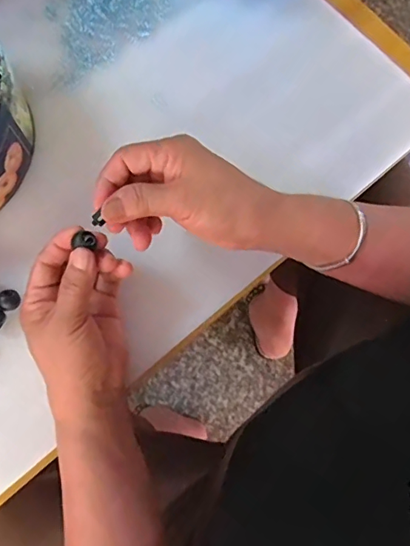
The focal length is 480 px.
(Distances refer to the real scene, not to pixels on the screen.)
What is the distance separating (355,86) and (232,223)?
0.245 meters

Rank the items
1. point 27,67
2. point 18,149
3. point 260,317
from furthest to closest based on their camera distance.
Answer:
point 260,317, point 27,67, point 18,149

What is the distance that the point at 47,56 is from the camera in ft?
1.431

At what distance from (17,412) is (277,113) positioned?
0.355 meters

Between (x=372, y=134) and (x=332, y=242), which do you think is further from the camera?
(x=372, y=134)

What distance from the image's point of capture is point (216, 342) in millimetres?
905

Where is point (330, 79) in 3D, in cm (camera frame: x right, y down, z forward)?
(12.3, -19.1, 46.6)

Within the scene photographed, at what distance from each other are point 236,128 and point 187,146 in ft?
0.521

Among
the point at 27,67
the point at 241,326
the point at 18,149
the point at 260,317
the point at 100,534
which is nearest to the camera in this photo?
the point at 100,534

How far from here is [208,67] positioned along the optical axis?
1.521 ft

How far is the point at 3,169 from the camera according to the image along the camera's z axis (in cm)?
37.3

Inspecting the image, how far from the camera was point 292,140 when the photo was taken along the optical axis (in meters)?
0.464

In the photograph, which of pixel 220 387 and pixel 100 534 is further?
pixel 220 387

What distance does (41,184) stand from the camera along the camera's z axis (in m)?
0.413

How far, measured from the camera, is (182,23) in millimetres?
460

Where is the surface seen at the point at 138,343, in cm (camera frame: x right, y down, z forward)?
(-5.3, 5.6, 38.3)

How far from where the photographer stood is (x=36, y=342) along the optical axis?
0.337 meters

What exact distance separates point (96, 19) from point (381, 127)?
0.962 feet

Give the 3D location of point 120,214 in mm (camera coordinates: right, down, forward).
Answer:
(-57, -40, 321)

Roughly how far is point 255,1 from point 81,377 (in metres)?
0.401

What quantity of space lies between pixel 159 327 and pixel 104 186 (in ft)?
0.422

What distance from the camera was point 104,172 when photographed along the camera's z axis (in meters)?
0.322

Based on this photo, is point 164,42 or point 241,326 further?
point 241,326
